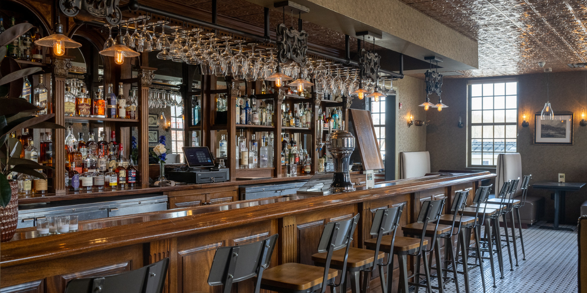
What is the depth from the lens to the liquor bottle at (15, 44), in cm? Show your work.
Edge pixels: (13, 16), (13, 58)
Real size parallel to the image plane ≈ 34.1 cm
Size in pixels = 58 - 16 = 42 px
Focal length ≈ 470 px
Distance from the camera = focal length · real size / size in pixels = 470 · 34.1 / 42 = 381.6 cm
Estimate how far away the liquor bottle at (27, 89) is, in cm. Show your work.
Edge pixels: (27, 77), (26, 100)
Real size parallel to the image plane ≈ 19.1 cm
Size in pixels = √((27 - 26)² + (100 - 77)²) = 23 px
Distance from the camera = focal length · real size / size in pixels = 470 · 19.1 / 23 = 390.3 cm
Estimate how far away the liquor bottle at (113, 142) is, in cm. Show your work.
Edge pixels: (112, 130), (115, 155)
Real size parallel to the image plane ≈ 25.0 cm
Size in pixels = √((115 - 112)² + (155 - 130)²) = 25 px
Distance from the camera = focal length · real size / size in pixels = 470 · 25.0 / 25 = 470.0 cm
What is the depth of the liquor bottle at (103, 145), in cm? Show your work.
Edge pixels: (100, 132), (107, 155)
Real size parallel to the image plane ≈ 23.1 cm
Size in pixels = √((107 - 100)² + (155 - 132)²) = 24 px
Distance from the camera = focal length · real size / size in pixels = 470 · 23.1 / 24 = 452.4 cm
